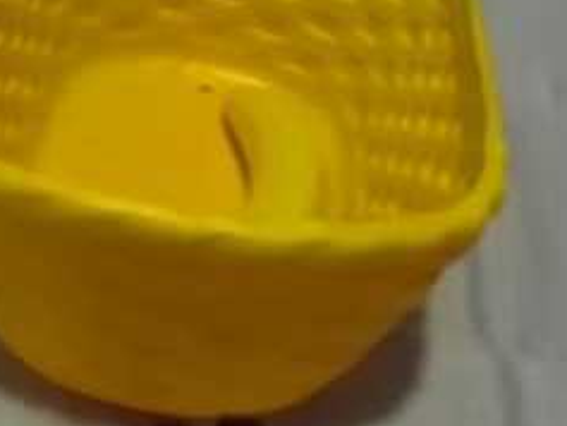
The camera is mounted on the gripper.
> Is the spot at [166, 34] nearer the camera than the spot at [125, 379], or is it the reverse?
The spot at [125, 379]
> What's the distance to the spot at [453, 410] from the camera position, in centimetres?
32.6cm
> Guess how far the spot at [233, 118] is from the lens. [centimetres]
41.0cm
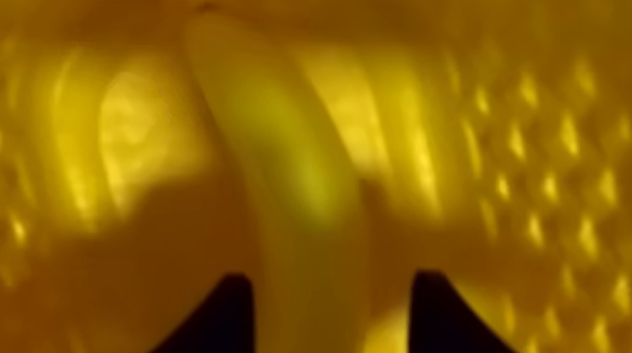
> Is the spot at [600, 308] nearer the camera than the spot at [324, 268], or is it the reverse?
The spot at [600, 308]
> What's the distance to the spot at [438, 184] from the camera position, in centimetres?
20.9cm
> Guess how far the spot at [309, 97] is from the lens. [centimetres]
20.9cm
